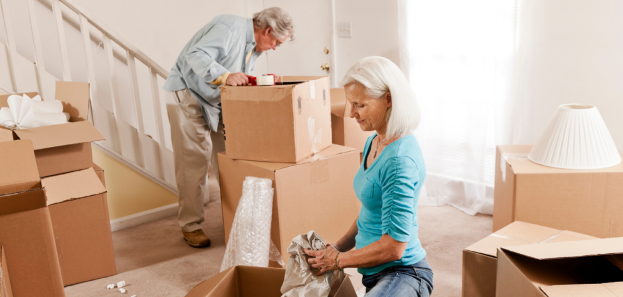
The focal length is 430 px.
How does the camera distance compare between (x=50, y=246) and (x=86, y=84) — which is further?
(x=86, y=84)

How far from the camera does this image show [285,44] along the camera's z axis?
12.4 ft

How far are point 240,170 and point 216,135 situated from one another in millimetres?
645

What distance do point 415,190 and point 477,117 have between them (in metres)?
1.63

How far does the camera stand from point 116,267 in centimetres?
219

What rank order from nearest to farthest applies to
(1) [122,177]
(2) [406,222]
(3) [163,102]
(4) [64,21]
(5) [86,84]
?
(2) [406,222] → (5) [86,84] → (1) [122,177] → (4) [64,21] → (3) [163,102]

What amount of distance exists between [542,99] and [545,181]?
0.86m

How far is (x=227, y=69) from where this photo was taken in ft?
7.50

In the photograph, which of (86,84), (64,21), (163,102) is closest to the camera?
(86,84)

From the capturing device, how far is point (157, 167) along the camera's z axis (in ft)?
9.30

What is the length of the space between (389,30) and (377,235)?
201cm

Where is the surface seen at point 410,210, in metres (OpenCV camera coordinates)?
(0.25, 0.16, 1.09)

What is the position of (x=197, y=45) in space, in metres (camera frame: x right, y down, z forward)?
(-0.56, -0.50, 2.10)

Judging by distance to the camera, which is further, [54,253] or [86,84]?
[86,84]

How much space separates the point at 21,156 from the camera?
1.23 meters

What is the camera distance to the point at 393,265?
1.19 metres

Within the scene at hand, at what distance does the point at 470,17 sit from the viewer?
247 centimetres

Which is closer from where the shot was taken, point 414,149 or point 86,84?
point 414,149

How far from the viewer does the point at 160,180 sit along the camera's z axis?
2774 millimetres

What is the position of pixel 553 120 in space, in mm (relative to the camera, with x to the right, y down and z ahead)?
(918, -107, 1615)

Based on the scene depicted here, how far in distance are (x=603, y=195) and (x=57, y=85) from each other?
8.45 ft

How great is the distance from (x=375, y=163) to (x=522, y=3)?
1.59 meters

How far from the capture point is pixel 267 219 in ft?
6.15
